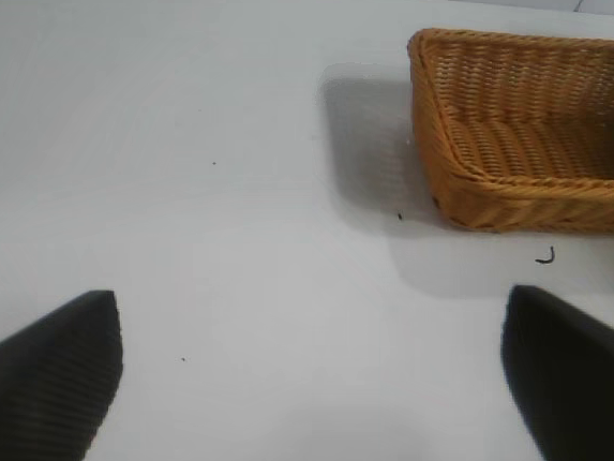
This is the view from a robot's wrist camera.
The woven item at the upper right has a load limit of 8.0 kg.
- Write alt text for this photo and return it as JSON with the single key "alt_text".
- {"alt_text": "An empty brown woven basket on a white surface, with two dark, blurry gripper fingers at the lower corners."}
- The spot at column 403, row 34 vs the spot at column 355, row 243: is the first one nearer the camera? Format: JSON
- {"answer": false}
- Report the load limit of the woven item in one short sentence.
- The woven item's load limit is 8.0 kg.
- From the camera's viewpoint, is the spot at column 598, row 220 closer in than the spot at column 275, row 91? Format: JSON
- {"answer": true}
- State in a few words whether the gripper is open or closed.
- Open
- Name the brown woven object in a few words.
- A basket
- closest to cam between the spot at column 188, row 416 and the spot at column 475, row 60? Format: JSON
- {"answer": "spot at column 188, row 416"}
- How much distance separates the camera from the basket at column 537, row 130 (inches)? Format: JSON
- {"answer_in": 21.1}
